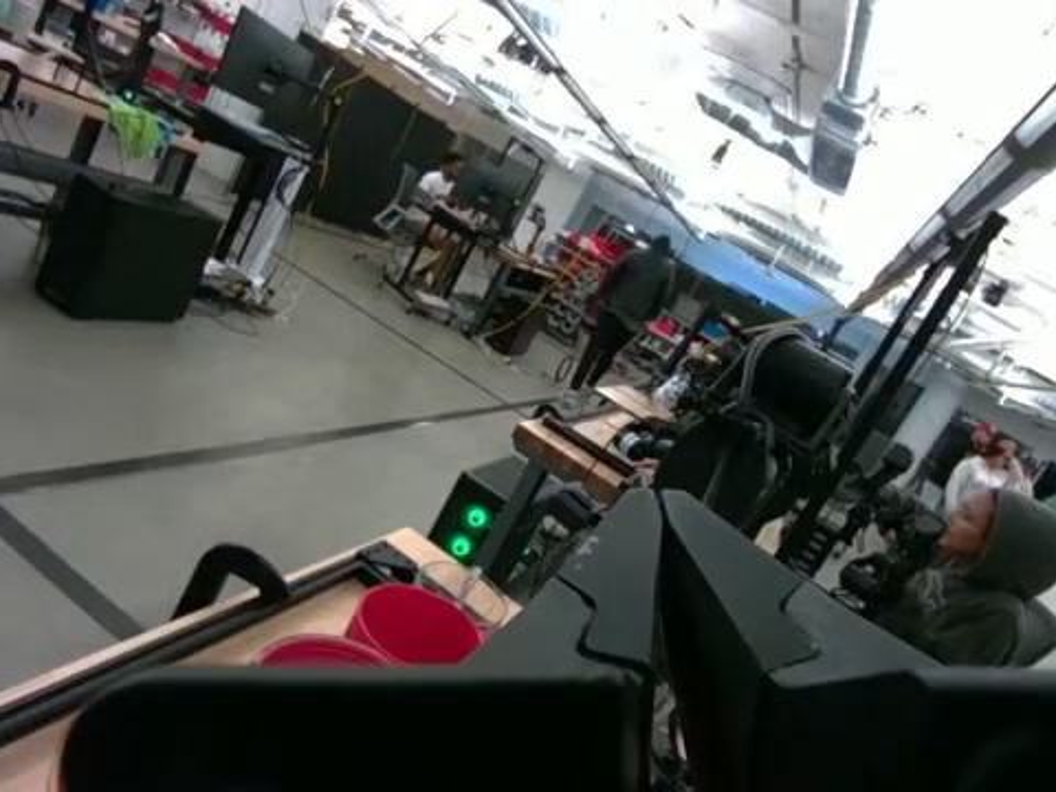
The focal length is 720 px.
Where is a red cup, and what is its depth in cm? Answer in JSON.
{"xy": [302, 645], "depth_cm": 36.4}
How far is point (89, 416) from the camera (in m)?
2.51
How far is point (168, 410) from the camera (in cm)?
282.0
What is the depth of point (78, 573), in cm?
183.6
